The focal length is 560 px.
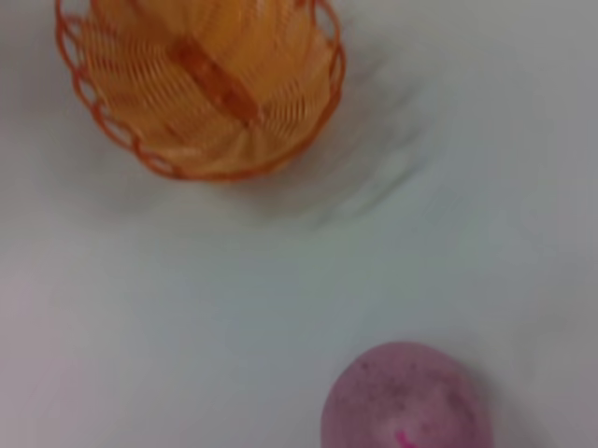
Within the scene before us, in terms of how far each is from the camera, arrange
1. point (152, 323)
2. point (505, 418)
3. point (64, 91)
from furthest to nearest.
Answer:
point (64, 91)
point (152, 323)
point (505, 418)

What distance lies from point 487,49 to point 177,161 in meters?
0.170

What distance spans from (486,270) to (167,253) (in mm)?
154

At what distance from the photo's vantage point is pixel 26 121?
0.335 meters

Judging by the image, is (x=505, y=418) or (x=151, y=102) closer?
(x=505, y=418)

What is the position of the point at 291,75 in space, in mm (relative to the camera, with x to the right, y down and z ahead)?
(-7, -80, 303)

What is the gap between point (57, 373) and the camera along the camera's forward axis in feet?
0.897

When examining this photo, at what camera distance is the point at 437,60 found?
11.83 inches

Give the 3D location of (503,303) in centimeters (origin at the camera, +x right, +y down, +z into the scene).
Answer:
(8.6, 3.4, 24.9)

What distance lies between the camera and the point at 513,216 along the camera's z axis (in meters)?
0.262

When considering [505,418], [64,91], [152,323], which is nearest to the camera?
[505,418]

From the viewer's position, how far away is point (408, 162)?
0.924ft

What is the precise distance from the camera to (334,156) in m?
0.290

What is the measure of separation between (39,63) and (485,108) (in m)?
0.265

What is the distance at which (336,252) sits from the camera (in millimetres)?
270

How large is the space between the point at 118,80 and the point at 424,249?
0.189 meters

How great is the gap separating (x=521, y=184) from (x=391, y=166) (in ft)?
0.200

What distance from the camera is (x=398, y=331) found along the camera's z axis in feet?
0.827

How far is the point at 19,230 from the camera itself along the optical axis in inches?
12.08

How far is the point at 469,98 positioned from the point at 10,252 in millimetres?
252

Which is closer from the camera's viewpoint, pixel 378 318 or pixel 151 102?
pixel 378 318

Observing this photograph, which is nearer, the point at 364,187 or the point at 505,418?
the point at 505,418

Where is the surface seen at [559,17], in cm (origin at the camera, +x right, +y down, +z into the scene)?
(13.2, -10.8, 29.6)
